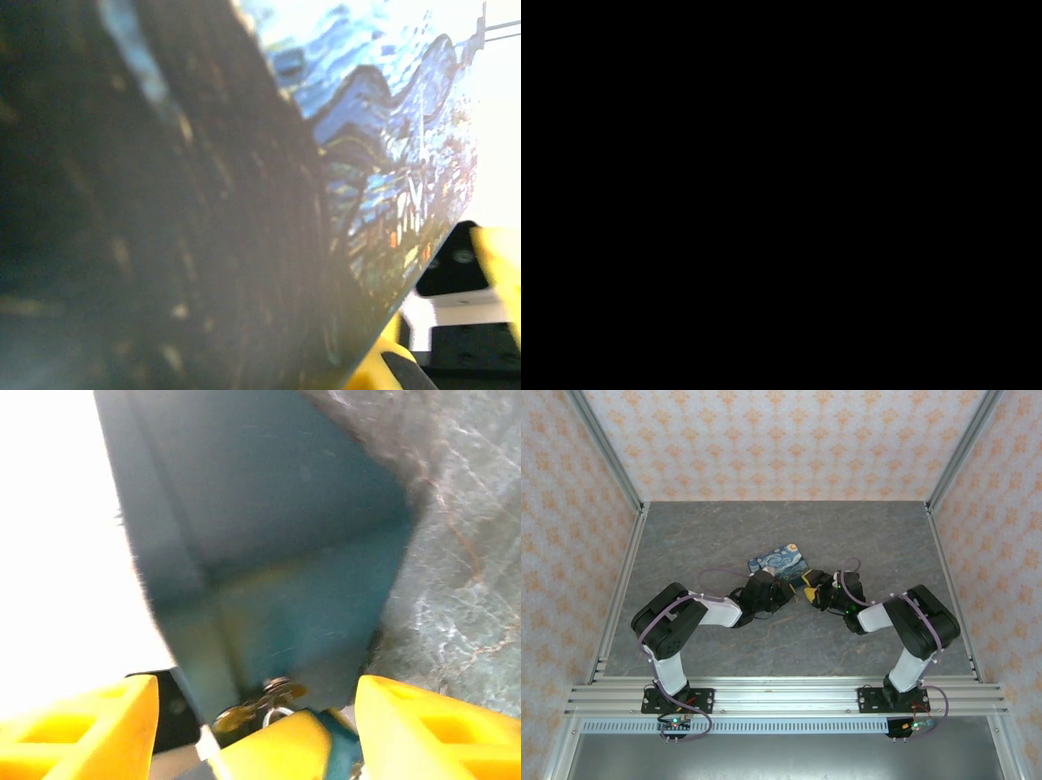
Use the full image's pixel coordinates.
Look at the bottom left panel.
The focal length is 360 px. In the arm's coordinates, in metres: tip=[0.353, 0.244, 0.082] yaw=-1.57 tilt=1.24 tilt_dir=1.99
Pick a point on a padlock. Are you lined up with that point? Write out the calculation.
Padlock: at (339, 732)
Spot straight below the gripper: (460, 615)
Error right in the image ≈ 0.010 m, ignoring height (the point only appears left of the landing spot because of the viewpoint)
Error up in the image ≈ -0.037 m
Image right, in the arm's axes = (cos(yaw), sin(yaw)) = (cos(-1.57), sin(-1.57)) = (0.001, -1.000)
Image up, in the arm's axes = (-sin(yaw), cos(yaw)) = (1.000, 0.001)
Move = error right × image right + error up × image up = 0.010 × (0.001, -1.000) + (-0.037) × (1.000, 0.001) = (-0.037, -0.010) m
New position = tip + move = (0.353, 0.244) + (-0.037, -0.010) = (0.316, 0.234) m
Distance to move = √((-0.037)² + (-0.010)²) = 0.038 m
Lined up (within 0.02 m)? 0.038 ≥ 0.02, so no
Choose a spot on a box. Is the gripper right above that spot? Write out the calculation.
Box: at (263, 524)
Spot straight below the gripper: (460, 615)
Error right in the image ≈ -0.027 m
Error up in the image ≈ 0.033 m
Image right, in the arm's axes = (cos(yaw), sin(yaw)) = (cos(-1.57), sin(-1.57)) = (0.001, -1.000)
Image up, in the arm's axes = (-sin(yaw), cos(yaw)) = (1.000, 0.001)
Move = error right × image right + error up × image up = -0.027 × (0.001, -1.000) + 0.033 × (1.000, 0.001) = (0.033, 0.027) m
New position = tip + move = (0.353, 0.244) + (0.033, 0.027) = (0.386, 0.271) m
Distance to move = √(0.033² + 0.027²) = 0.043 m
Lined up (within 0.02 m)? 0.043 ≥ 0.02, so no
